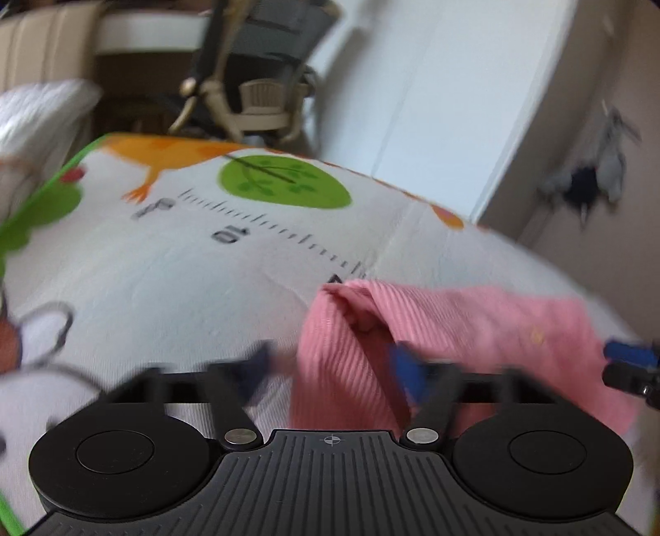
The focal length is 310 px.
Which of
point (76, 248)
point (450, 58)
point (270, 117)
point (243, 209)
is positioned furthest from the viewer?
point (270, 117)

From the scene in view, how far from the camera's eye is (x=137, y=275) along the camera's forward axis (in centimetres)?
19.1

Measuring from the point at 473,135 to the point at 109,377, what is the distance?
83.4 cm

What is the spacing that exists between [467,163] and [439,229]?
1.595ft

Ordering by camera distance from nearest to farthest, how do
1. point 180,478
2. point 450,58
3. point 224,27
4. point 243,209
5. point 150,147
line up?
1. point 180,478
2. point 243,209
3. point 150,147
4. point 224,27
5. point 450,58

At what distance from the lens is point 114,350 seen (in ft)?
0.459

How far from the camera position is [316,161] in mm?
416

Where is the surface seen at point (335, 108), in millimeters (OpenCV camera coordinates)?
(14, -628, 1061)

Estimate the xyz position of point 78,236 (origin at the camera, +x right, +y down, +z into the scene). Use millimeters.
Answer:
(-233, -34, 214)

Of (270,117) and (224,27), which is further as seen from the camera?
(270,117)

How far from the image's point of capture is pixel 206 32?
53.8 centimetres

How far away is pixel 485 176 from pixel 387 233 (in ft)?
1.741

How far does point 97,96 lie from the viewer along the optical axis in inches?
28.63

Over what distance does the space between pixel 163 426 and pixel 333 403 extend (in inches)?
3.01

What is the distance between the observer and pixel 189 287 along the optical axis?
7.49 inches

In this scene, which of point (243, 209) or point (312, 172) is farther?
point (312, 172)

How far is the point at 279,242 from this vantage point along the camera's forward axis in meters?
0.251

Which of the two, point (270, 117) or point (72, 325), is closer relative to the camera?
point (72, 325)

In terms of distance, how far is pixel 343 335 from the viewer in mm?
141

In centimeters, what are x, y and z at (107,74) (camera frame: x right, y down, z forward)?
(-95.1, -84.3, 83.9)

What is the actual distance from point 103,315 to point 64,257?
0.094 m

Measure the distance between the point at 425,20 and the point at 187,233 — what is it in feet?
3.020

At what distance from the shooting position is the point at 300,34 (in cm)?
79.3
